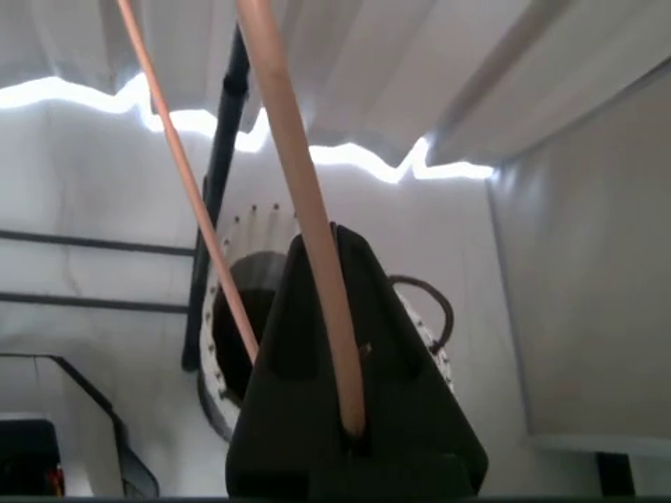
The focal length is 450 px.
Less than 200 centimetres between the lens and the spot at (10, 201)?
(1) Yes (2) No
1
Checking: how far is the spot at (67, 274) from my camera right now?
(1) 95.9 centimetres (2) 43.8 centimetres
1
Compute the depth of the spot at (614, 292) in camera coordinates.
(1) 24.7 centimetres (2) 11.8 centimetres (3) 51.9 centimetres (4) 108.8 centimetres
4
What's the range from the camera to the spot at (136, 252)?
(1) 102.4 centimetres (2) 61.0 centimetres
1
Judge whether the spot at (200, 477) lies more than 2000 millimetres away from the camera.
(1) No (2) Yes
1
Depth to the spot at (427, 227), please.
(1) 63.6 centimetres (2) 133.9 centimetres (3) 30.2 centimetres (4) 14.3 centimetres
2
